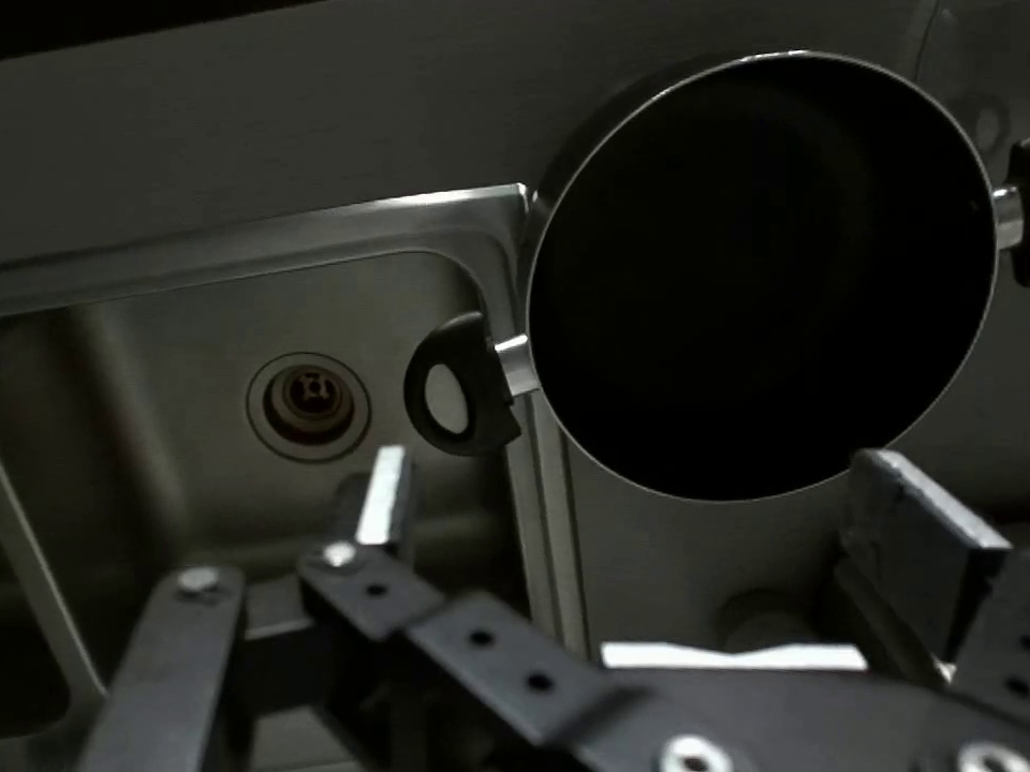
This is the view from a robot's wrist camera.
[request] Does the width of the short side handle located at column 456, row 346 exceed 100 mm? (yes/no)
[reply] No
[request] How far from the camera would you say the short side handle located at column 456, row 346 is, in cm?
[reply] 42.8 cm
